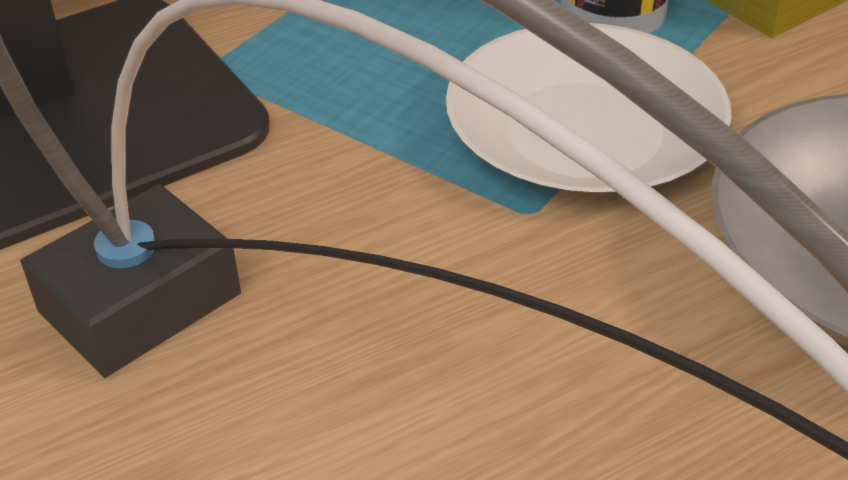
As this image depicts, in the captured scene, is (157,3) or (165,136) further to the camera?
(157,3)

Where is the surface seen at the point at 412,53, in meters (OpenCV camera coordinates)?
(-0.003, -0.046, 0.295)

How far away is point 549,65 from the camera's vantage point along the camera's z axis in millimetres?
668

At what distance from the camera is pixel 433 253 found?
22.55 inches

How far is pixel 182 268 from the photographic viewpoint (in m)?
0.517

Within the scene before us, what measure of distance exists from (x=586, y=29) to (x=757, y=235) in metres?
0.340

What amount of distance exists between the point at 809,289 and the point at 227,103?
316 millimetres

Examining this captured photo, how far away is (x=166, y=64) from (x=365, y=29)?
393mm

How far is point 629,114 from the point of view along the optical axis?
644 mm

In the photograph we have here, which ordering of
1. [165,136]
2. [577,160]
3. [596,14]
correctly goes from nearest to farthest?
[577,160] → [165,136] → [596,14]

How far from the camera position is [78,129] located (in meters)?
0.632

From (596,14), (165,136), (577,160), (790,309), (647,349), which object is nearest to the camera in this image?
(790,309)

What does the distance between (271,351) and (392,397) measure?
60mm

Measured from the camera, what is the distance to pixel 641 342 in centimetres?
34.7

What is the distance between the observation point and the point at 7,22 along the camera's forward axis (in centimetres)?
60.9

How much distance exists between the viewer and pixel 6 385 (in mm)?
516

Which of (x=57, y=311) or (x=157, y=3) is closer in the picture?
(x=57, y=311)

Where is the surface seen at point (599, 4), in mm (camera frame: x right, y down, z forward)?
(102, -136, 691)

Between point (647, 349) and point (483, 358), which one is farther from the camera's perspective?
point (483, 358)

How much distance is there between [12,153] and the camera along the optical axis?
2.027 ft

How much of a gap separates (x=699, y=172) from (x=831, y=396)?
15.2 centimetres

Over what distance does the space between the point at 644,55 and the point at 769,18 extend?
91 millimetres

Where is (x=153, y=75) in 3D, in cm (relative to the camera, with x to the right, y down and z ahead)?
(-15.1, -9.2, 66.7)
